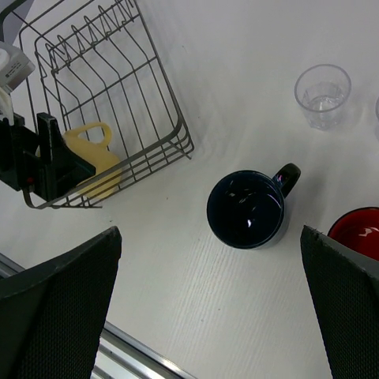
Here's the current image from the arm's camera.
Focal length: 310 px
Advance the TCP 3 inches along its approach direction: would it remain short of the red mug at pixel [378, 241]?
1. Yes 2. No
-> 1
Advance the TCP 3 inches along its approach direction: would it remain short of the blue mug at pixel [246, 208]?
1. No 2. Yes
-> 2
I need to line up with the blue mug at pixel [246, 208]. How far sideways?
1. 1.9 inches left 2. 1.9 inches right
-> 2
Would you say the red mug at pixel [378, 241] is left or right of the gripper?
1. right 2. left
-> 1
